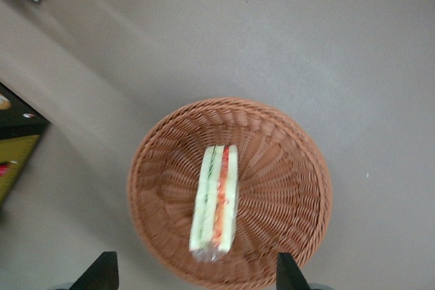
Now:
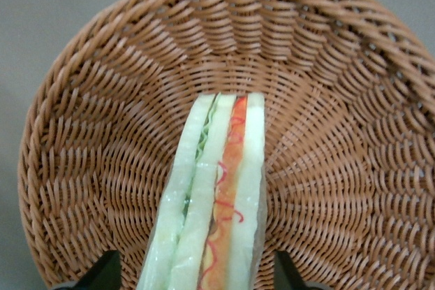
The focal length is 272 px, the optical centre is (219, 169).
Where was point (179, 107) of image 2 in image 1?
[197, 151]
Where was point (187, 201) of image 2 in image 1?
[206, 197]
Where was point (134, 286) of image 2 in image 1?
[182, 241]
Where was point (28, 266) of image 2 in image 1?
[123, 238]
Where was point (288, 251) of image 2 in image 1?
[259, 217]
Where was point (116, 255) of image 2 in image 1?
on the gripper
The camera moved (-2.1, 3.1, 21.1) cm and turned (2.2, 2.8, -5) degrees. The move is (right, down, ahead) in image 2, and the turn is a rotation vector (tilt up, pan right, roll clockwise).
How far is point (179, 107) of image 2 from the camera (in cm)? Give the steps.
Match in image 1: (197, 151)
Lens distortion: small
Without the rotation = (197, 151) rotated by (-2.2, -2.8, 5) degrees = (185, 159)
Shift in y = 159 - 107 = 52 px
Pixels from centre = 159 - 169 = -10 px
Depth = (focal length * move down - pixels from centre * move ahead) / shift = (272 * 3.1 - (-10) * 21.1) / 52 = (843.2 - (-211)) / 52 = 1054.2 / 52 = 20.3 cm
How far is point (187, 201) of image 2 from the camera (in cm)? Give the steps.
Match in image 1: (206, 197)
Lens distortion: small
Without the rotation = (206, 197) rotated by (-2.2, -2.8, 5) degrees = (190, 206)
Shift in y = 206 - 201 = 5 px, too small to triangulate
Depth ≈ 13.8 cm
